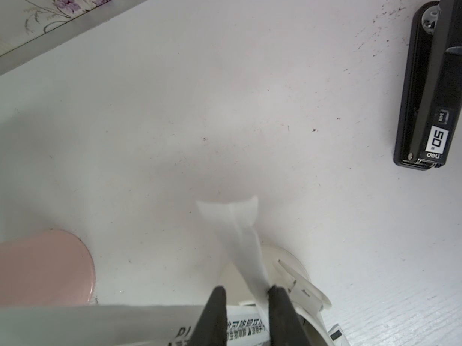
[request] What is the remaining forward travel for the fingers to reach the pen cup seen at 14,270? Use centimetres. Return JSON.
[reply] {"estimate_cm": 7.0}
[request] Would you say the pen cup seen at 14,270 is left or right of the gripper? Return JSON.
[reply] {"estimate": "left"}
